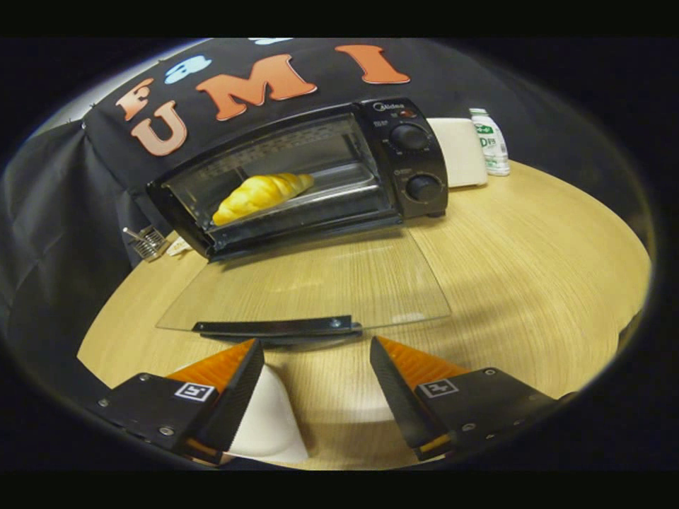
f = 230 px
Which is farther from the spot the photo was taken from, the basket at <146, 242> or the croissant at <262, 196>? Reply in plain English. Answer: As for the basket at <146, 242> and the croissant at <262, 196>, the farther away is the basket.
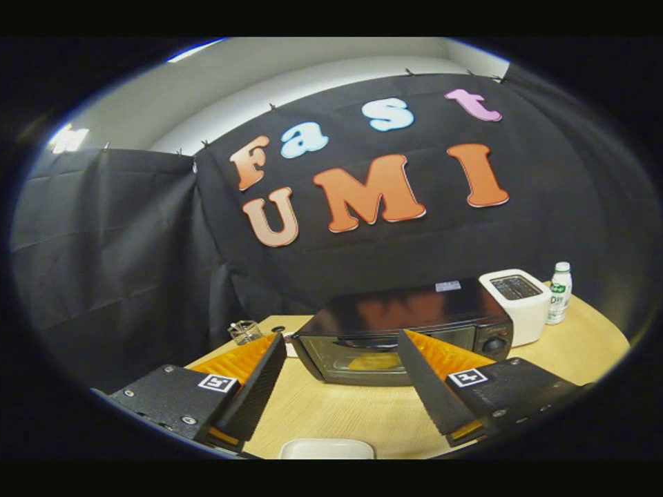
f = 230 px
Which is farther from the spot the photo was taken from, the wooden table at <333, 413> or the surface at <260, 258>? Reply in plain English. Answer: As for the wooden table at <333, 413> and the surface at <260, 258>, the farther away is the surface at <260, 258>.
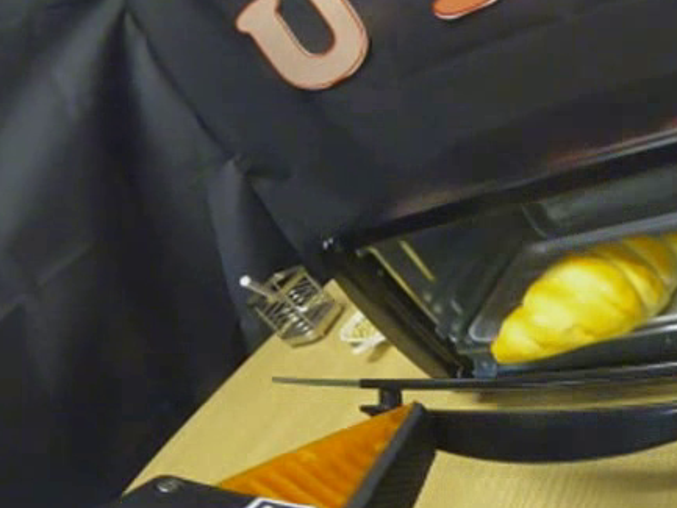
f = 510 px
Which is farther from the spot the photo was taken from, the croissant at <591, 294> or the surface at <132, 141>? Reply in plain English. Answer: As for the croissant at <591, 294> and the surface at <132, 141>, the farther away is the surface at <132, 141>.
